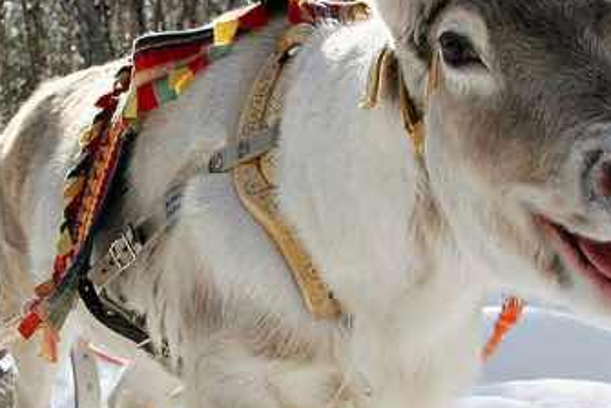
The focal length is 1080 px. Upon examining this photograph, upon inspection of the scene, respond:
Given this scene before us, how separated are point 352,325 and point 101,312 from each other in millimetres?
1039

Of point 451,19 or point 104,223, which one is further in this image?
point 104,223

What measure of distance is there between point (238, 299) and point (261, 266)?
0.10 meters

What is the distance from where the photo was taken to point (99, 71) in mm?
4027

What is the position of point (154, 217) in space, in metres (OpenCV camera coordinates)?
(-0.41, 0.04, 2.93)

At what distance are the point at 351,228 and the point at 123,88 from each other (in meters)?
1.21

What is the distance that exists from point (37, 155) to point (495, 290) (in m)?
2.12

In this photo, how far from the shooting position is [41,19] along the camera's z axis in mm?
19998

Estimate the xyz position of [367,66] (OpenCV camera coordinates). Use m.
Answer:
(0.13, -0.30, 2.46)

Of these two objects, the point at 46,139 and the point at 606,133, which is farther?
the point at 46,139

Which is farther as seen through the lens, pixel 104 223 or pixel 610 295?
pixel 104 223

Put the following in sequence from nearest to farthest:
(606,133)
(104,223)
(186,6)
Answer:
(606,133), (104,223), (186,6)

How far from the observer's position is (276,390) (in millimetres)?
2547

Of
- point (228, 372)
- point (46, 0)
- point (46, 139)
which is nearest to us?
point (228, 372)

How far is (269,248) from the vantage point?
2519 mm

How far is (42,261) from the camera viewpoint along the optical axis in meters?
3.77

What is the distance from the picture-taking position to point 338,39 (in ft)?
8.94

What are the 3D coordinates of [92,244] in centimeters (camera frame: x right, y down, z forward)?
(-62, 12, 312)

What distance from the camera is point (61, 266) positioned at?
3.20 meters

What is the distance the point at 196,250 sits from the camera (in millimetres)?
2684

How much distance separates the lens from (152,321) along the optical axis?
293 centimetres

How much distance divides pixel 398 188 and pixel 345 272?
23 cm

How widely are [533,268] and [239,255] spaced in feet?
2.59
